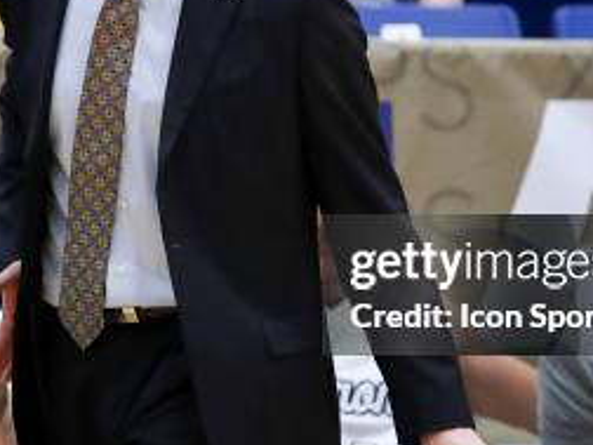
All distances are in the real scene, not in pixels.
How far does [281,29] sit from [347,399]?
3.87 meters

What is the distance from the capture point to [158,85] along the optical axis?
631 centimetres

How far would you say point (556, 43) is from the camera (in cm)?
1077

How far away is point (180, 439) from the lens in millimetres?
6165

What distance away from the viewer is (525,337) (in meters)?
9.53

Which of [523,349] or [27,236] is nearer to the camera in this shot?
[27,236]

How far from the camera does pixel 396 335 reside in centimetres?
629

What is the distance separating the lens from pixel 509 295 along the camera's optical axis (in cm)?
895

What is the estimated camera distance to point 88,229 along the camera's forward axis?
6306 millimetres

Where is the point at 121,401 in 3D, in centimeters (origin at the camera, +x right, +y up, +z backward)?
(-22, -23, -630)

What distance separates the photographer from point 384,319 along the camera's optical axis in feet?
20.8

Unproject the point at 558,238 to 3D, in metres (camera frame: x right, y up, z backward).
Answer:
(0.56, -0.04, -10.58)

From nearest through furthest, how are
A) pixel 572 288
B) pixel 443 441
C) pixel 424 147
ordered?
1. pixel 443 441
2. pixel 572 288
3. pixel 424 147

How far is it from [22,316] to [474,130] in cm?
427

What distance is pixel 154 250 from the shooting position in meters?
6.30

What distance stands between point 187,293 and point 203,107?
25cm

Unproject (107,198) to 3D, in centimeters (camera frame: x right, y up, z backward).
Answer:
(-24, 3, -630)

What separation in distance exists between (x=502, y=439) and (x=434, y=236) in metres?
0.47

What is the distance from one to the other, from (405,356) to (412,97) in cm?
448

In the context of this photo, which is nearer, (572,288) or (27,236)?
(27,236)

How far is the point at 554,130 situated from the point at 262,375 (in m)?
4.65

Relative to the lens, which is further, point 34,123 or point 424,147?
point 424,147

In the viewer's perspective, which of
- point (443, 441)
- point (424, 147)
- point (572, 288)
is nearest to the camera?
point (443, 441)
